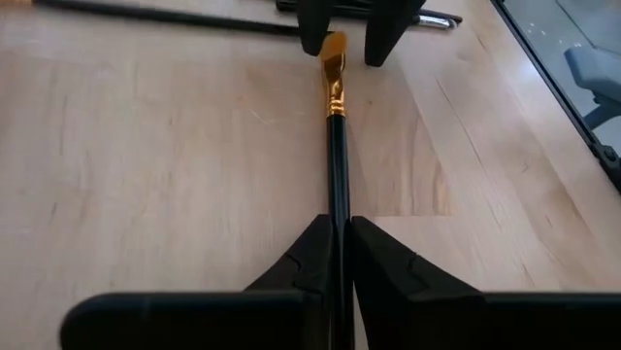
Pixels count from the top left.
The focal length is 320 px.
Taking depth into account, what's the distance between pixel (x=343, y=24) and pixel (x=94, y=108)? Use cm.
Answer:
13.3 cm.
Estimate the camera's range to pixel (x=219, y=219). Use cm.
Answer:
9.7 cm.
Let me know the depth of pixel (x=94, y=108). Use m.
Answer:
0.102 m.
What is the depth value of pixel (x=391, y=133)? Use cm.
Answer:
14.8 cm.
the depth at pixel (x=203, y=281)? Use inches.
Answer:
3.5 in.
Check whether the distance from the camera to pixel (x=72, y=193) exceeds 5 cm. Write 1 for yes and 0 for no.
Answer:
1
